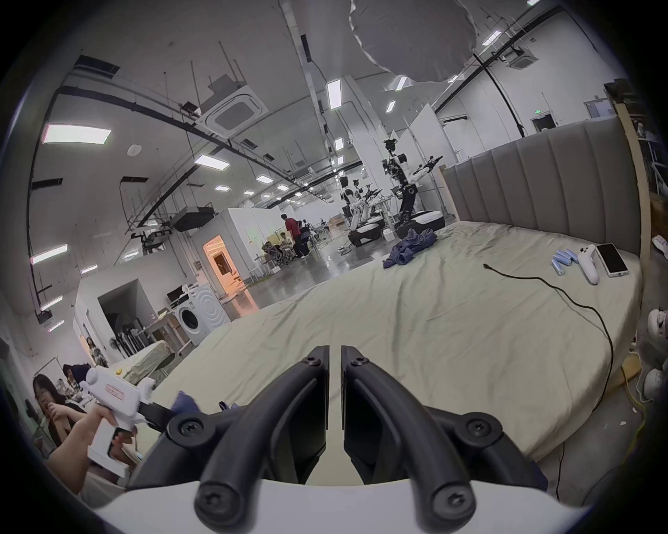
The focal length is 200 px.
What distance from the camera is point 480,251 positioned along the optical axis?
61.5 cm

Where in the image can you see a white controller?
[588, 268]

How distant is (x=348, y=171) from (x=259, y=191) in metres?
4.035

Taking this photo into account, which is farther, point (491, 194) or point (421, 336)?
point (491, 194)

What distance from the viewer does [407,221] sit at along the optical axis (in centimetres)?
264.4

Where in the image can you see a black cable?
(557,288)

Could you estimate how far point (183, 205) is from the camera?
6517 mm

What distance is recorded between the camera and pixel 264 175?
763.4 cm

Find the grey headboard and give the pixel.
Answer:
[542, 174]

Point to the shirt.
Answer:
(183, 401)

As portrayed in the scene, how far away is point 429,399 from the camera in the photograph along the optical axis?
10.06 inches

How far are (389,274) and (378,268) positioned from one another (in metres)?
0.163

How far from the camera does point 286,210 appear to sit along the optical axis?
26.520 ft

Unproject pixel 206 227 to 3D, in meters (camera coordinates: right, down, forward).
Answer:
(-5.383, -1.702, 7.189)

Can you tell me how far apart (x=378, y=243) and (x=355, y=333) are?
3.562 meters

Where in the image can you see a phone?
[611, 259]

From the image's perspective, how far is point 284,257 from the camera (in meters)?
7.422

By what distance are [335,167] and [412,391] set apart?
877.6 centimetres

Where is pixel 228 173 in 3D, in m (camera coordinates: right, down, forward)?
(-4.388, -3.929, 6.932)

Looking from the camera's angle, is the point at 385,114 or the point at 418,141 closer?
the point at 418,141

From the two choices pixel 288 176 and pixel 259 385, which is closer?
pixel 259 385

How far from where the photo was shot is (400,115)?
266.73 inches
